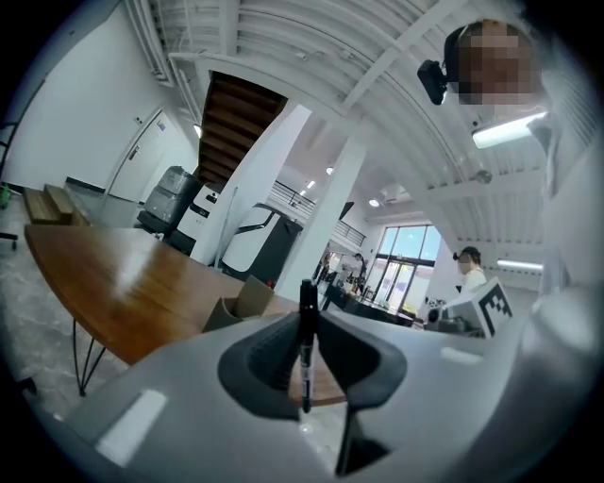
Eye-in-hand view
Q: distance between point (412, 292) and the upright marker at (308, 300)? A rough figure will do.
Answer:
7.2 m.
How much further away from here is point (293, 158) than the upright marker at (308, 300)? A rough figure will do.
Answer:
6.1 m.
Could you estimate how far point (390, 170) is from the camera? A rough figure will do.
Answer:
1.7 m.
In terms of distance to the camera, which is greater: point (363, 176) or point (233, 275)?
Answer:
Point (363, 176).
